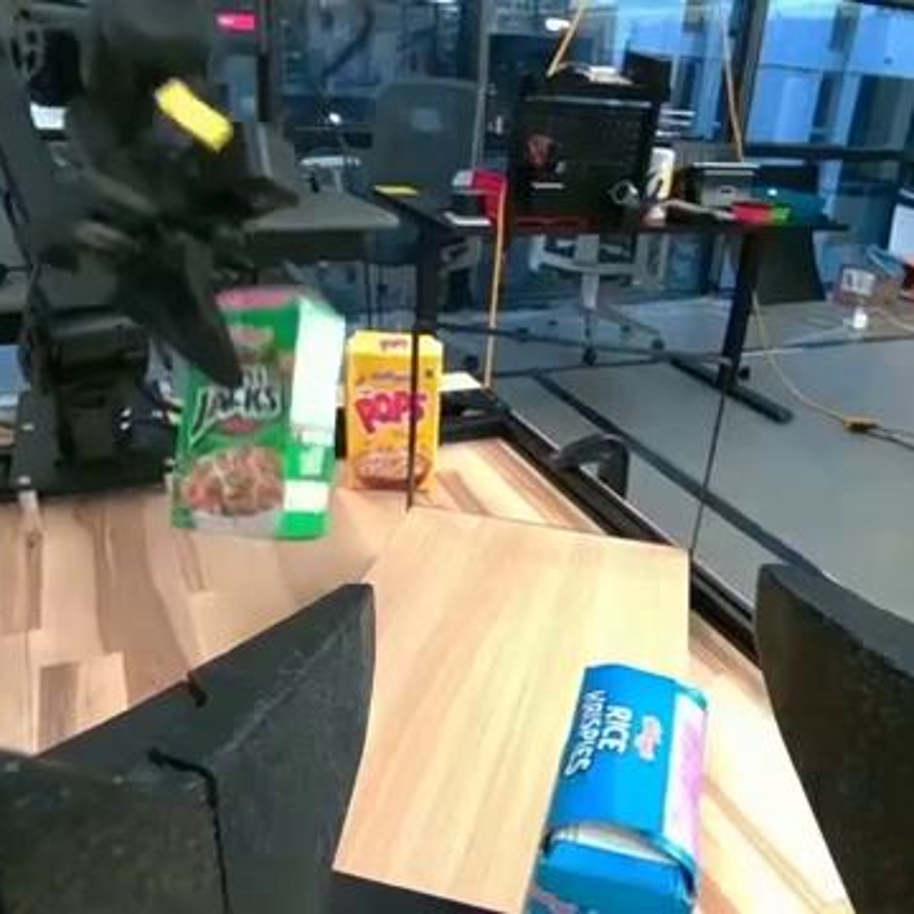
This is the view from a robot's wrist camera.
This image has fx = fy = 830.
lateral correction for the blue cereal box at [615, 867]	right
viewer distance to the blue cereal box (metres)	0.183
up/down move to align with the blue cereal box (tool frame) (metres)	down 0.094
